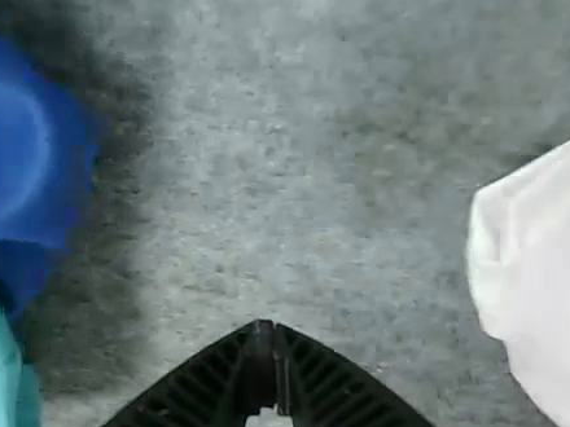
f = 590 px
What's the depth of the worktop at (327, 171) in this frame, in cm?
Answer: 14.4
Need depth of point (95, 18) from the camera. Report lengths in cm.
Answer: 12.9
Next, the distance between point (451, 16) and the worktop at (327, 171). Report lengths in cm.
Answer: 4.4
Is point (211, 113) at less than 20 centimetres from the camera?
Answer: Yes
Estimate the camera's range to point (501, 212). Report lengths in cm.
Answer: 14.8
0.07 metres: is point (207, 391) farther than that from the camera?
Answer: Yes
